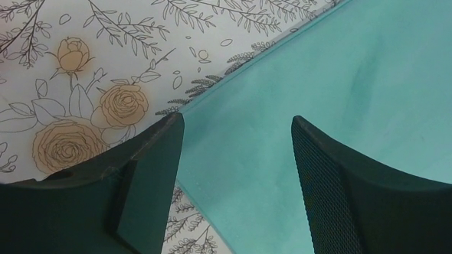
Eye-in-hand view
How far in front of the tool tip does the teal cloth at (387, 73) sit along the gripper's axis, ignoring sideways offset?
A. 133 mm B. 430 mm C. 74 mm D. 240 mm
C
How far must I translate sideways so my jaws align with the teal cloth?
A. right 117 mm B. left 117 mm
A
